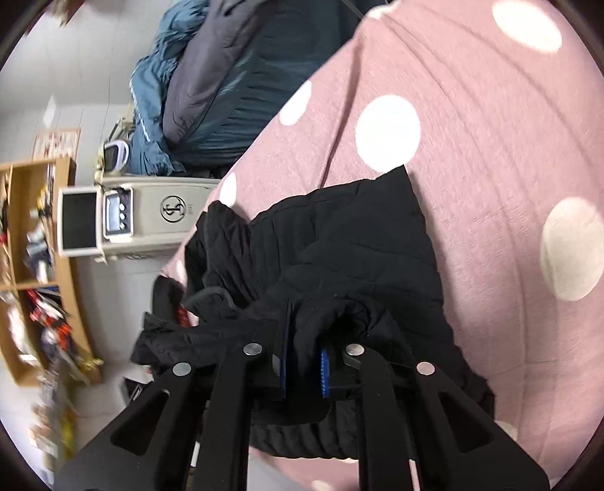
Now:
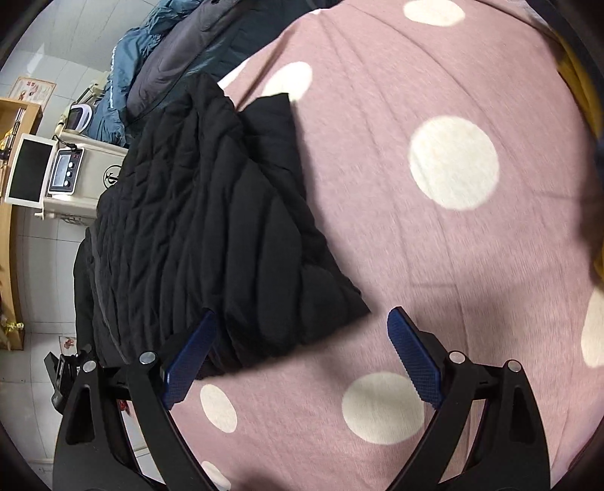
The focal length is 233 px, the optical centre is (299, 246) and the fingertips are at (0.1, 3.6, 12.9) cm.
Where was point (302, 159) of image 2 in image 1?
[434, 245]
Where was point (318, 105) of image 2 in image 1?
[440, 170]
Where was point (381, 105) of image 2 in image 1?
[513, 178]
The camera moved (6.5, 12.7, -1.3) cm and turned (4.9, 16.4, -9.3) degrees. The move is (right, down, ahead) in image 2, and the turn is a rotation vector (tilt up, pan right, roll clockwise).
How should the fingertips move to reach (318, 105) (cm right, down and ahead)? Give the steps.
Same point in image 1: (440, 170)
Lens distortion: too large to triangulate
Depth ≈ 23.5 cm
Right of the camera ≈ 2.1 cm
Down from the camera ≈ -16.4 cm
Offset = (right, down, depth) − fingertips = (2.1, -16.4, 23.5) − (0.1, 3.6, 12.9) = (2.0, -20.0, 10.6) cm
Between the fingers? no
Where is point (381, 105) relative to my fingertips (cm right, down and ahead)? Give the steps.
Same point in image 1: (513, 178)
Lens distortion: too large to triangulate
Depth ≈ 19.6 cm
Right of the camera ≈ 8.3 cm
Down from the camera ≈ -14.4 cm
Offset = (right, down, depth) − fingertips = (8.3, -14.4, 19.6) − (0.1, 3.6, 12.9) = (8.2, -18.0, 6.7) cm
Between the fingers? no
